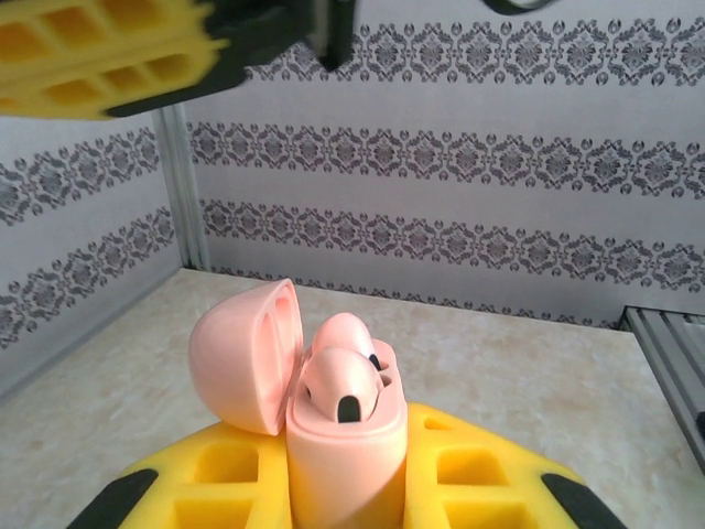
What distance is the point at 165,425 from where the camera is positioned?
0.447 metres

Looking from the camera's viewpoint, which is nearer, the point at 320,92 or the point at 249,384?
the point at 249,384

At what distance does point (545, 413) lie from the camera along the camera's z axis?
0.455m

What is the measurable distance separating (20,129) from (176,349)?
31.6 centimetres

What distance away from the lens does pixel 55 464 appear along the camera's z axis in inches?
16.02

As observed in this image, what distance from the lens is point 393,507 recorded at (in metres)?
0.066

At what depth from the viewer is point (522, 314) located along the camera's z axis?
68.5 centimetres

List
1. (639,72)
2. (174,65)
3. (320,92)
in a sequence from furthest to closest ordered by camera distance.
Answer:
(320,92), (639,72), (174,65)

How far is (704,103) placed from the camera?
50.0 cm

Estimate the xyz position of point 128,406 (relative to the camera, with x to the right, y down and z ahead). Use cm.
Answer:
(-23.8, 15.1, 47.1)

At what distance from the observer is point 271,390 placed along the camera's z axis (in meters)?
0.071

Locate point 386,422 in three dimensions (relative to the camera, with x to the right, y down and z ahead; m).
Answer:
(0.006, 0.023, 0.065)

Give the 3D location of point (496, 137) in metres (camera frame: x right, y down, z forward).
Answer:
(0.204, -0.177, 0.583)

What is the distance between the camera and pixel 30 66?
85 millimetres

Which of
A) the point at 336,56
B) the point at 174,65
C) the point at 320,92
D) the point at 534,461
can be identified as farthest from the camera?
the point at 320,92

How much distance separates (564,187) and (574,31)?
0.623ft

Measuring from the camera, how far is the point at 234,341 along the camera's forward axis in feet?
0.222

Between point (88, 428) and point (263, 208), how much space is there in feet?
1.378

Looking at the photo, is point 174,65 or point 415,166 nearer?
point 174,65

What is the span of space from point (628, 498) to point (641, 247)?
1.169 feet

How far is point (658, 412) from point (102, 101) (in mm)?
557

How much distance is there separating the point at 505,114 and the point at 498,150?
4.8 centimetres

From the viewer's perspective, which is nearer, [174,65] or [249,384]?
[249,384]
